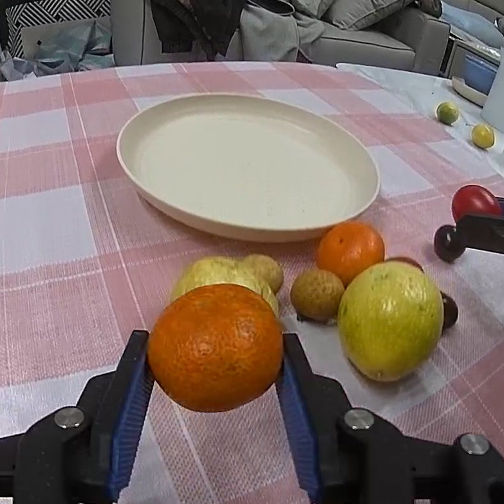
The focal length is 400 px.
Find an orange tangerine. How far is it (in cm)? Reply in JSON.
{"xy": [215, 347], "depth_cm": 9.0}
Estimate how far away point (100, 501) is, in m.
0.062
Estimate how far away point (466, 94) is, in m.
0.920
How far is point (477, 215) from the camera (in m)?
0.173
